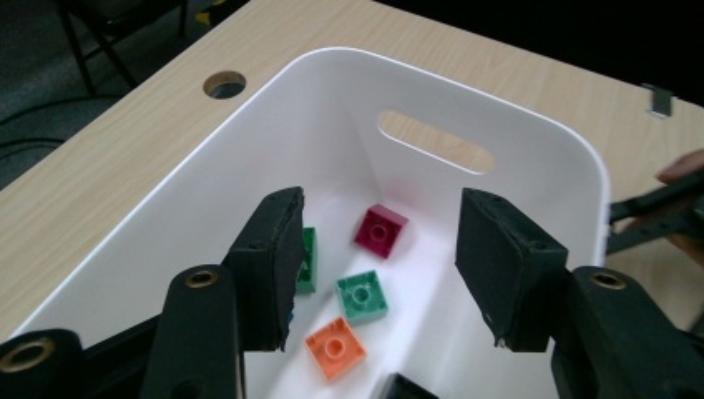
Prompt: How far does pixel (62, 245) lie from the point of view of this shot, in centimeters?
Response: Estimated at 30.5 cm.

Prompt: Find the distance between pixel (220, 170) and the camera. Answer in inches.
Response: About 7.6 in from the camera.

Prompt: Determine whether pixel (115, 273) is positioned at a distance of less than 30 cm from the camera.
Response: yes

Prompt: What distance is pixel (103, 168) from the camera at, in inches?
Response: It's about 13.8 in away.

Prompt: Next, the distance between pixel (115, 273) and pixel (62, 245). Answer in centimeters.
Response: Roughly 20.6 cm in a straight line.

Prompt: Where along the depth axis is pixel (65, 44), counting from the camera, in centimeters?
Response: Somewhere near 148.0 cm.

